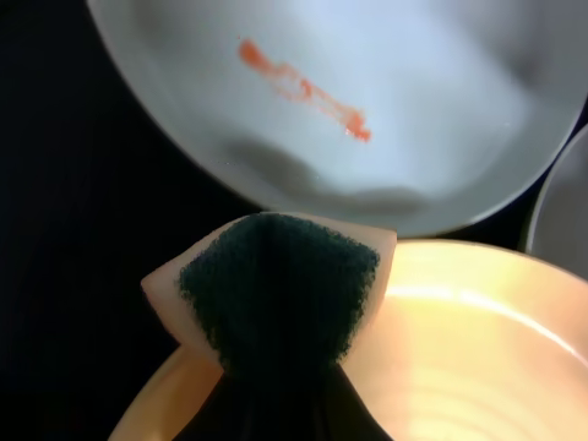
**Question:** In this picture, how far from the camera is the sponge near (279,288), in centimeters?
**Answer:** about 8.3cm

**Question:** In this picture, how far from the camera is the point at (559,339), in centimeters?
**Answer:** about 11.7cm

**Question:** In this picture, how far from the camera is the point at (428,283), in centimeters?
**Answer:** about 11.5cm

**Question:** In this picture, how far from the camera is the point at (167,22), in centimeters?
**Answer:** about 11.8cm

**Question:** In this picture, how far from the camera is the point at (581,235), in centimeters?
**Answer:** about 15.6cm

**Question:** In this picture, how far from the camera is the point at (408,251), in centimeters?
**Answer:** about 11.0cm

